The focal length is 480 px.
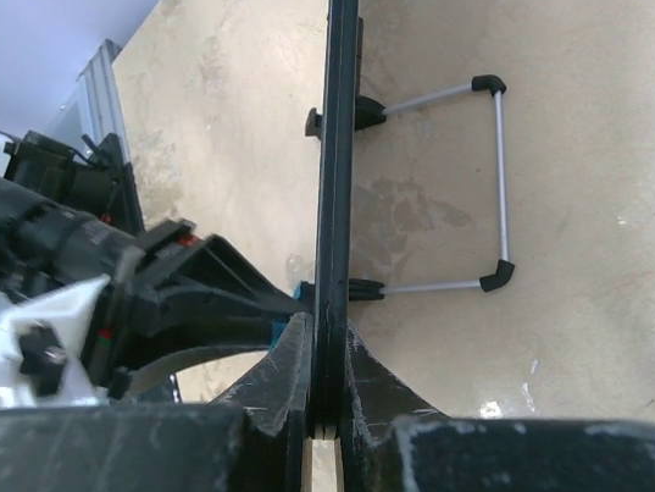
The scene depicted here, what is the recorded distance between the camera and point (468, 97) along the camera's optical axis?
36.6 centimetres

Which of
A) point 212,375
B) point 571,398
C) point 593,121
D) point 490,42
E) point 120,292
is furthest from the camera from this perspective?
point 212,375

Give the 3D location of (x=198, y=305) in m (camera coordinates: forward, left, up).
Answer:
(0.238, 0.064, -0.030)

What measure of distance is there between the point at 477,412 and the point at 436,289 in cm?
8.8

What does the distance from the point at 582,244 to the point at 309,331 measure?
0.235 metres

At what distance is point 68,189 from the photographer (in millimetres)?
580

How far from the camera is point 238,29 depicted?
0.570 metres

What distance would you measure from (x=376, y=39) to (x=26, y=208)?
323 millimetres

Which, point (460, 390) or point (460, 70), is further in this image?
point (460, 70)

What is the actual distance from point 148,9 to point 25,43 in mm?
193

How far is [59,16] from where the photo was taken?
72.9 cm

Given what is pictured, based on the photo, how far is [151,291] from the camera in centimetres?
21.4

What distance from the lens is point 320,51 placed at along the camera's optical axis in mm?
476

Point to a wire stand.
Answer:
(500, 173)

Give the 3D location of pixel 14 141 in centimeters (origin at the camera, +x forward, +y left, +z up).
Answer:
(51.3, 33.5, 11.2)

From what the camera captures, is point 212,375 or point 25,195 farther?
point 212,375

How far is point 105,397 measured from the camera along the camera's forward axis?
0.216 m

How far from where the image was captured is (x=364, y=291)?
1.207ft
